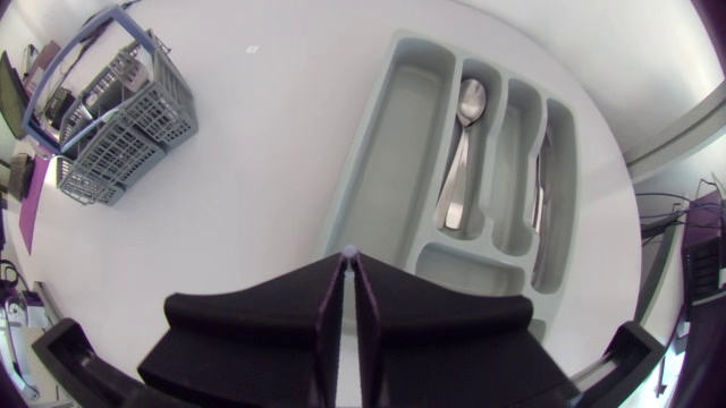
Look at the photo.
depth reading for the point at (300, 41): 13.7 inches.
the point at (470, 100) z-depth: 11.4 inches.
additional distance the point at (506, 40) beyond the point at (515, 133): 2.6 inches.
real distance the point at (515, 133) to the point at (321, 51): 11.8 inches.
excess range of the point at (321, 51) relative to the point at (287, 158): 1.8 inches.
